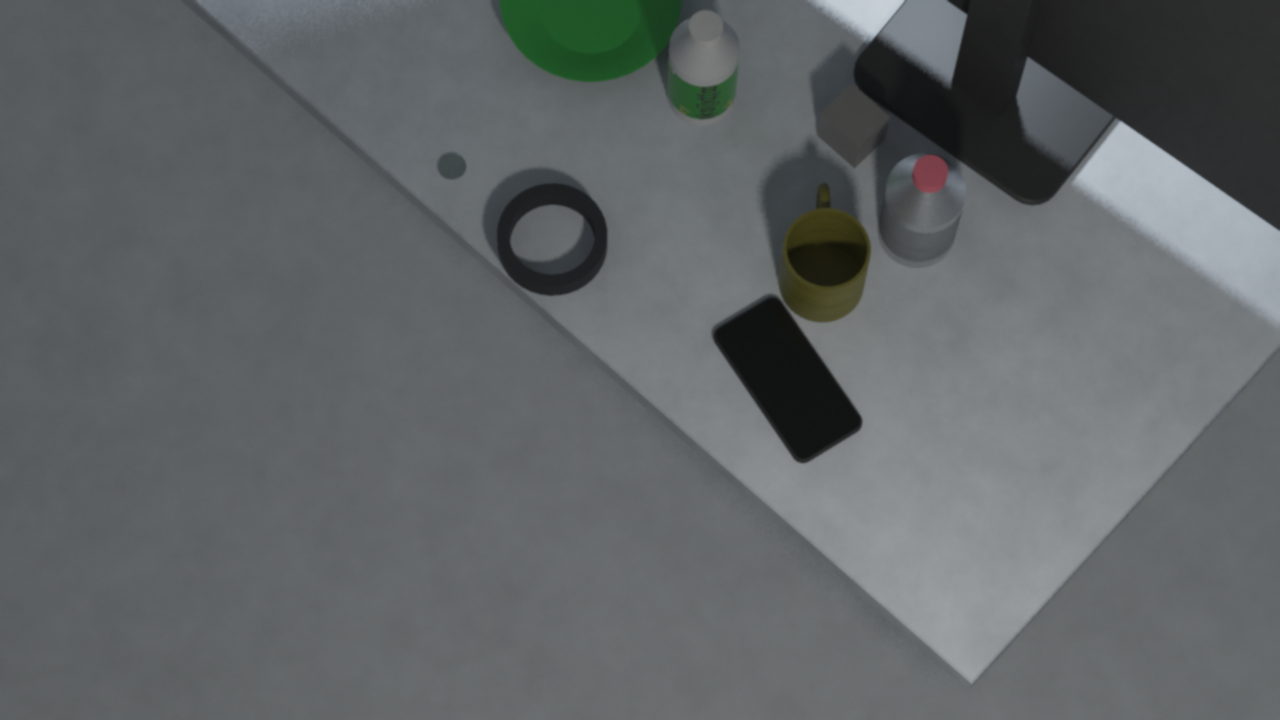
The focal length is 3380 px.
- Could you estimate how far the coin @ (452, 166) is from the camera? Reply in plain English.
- From the lens, the coin @ (452, 166) is about 3.05 metres away.
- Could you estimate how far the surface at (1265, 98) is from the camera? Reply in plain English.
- From the lens, the surface at (1265, 98) is about 2.76 metres away.
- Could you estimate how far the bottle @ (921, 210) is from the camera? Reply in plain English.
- From the lens, the bottle @ (921, 210) is about 2.92 metres away.
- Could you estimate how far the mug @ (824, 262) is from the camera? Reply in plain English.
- From the lens, the mug @ (824, 262) is about 3.02 metres away.
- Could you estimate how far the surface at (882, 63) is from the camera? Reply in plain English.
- From the lens, the surface at (882, 63) is about 3.08 metres away.
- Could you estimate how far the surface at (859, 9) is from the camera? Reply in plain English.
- From the lens, the surface at (859, 9) is about 3.11 metres away.
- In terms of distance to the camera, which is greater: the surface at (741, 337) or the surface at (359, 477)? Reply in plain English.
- In this photo, of the surface at (741, 337) and the surface at (359, 477), the more distant one is the surface at (359, 477).
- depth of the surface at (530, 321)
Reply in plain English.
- The surface at (530, 321) lies at roughly 3.71 metres from the camera.
